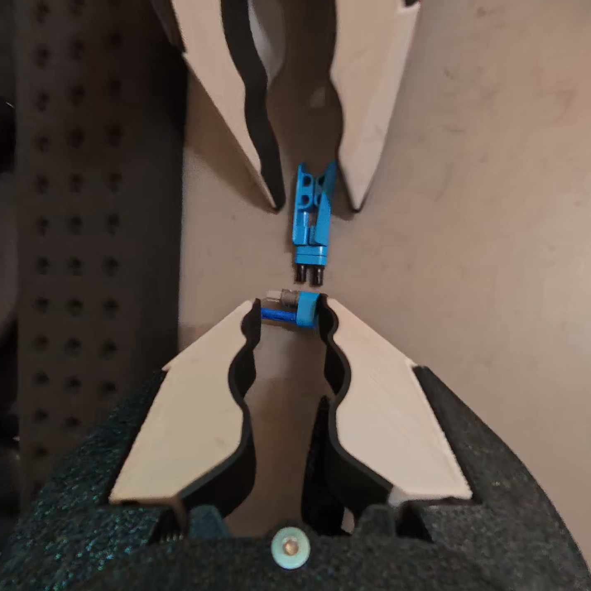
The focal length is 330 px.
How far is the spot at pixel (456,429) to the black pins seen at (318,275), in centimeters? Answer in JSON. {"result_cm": 9.6}
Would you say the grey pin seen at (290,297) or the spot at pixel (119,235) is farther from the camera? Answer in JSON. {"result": "spot at pixel (119,235)"}
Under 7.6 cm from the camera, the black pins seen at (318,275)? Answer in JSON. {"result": false}
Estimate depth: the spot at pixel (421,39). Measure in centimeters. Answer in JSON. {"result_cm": 15.5}
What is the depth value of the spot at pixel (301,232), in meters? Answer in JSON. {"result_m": 0.154}
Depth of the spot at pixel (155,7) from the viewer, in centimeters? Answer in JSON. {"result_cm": 12.2}
